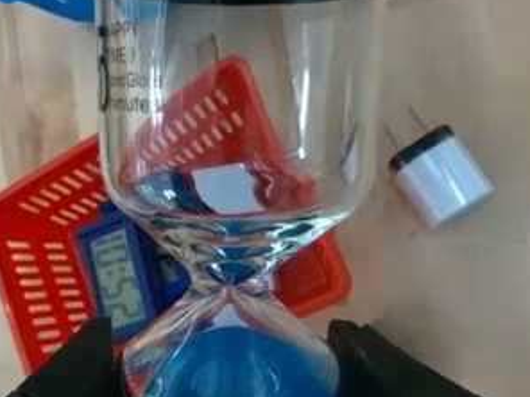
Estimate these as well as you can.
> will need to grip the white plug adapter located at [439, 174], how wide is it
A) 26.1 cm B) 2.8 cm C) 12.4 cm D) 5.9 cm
B
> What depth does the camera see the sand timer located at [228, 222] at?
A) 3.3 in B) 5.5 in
A
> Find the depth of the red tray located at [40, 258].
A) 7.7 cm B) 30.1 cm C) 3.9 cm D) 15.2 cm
B
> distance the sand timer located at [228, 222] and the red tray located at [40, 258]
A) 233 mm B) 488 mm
A
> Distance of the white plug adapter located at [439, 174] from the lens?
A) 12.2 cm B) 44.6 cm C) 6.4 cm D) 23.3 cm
D
